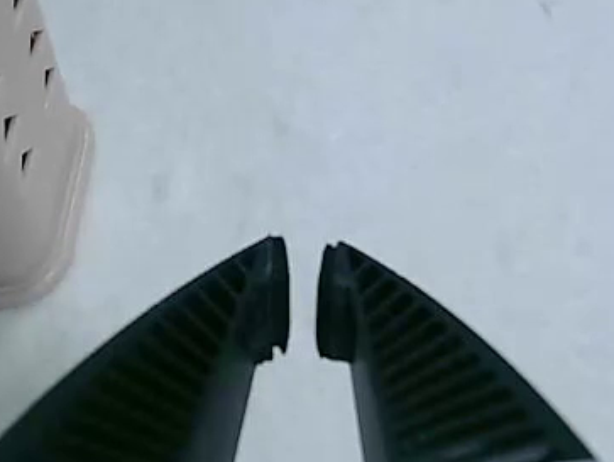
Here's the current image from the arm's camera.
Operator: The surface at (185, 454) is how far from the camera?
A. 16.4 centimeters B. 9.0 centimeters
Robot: B
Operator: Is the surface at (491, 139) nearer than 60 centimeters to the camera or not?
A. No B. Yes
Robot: B
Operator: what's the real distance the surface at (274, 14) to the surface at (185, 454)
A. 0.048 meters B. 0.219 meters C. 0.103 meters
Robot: B
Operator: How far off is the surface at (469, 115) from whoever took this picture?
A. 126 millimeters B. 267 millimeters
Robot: B
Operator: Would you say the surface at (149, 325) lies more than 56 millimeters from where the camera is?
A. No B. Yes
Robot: B
